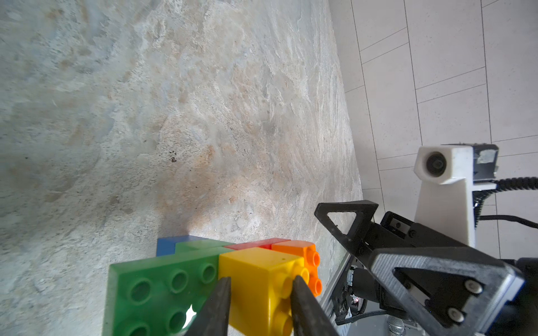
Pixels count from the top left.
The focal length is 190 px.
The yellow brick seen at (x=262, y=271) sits 0.079 meters from the camera.
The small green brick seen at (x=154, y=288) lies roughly 0.048 meters from the fingertips.
